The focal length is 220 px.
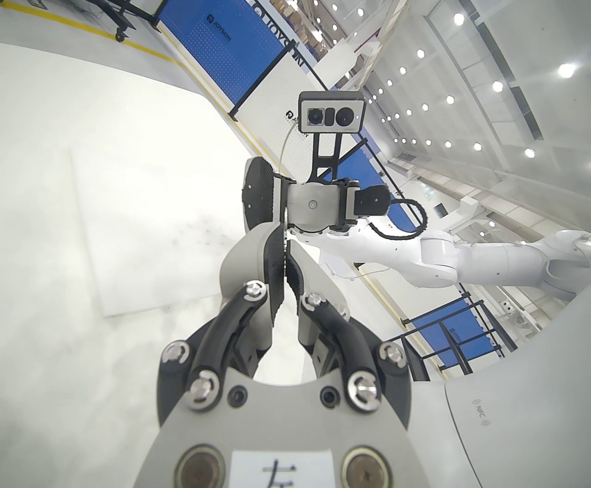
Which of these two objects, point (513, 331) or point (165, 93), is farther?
point (513, 331)

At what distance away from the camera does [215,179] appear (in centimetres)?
43.5

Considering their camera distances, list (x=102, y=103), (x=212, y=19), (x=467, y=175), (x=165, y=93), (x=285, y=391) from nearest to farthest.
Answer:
1. (x=285, y=391)
2. (x=102, y=103)
3. (x=165, y=93)
4. (x=212, y=19)
5. (x=467, y=175)

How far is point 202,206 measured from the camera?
0.358m

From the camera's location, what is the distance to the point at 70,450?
4.83 inches

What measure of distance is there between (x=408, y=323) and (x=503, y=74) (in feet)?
15.192

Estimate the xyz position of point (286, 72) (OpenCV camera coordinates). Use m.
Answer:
(-0.011, -2.019, 2.532)

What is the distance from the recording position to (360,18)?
16.322 feet

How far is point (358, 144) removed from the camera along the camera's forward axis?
277.0 centimetres

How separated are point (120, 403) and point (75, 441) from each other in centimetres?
3.4

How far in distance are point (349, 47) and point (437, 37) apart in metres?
1.834

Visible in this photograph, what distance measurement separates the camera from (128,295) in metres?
0.203

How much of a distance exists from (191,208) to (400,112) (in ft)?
24.789

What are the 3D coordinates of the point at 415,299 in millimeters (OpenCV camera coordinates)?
(2204, 954, 3747)

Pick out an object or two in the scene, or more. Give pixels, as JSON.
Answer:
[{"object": "thin silvery key", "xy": [286, 221]}]

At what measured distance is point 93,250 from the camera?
197 mm

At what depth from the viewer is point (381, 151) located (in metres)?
6.564

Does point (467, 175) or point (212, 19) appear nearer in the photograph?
point (212, 19)
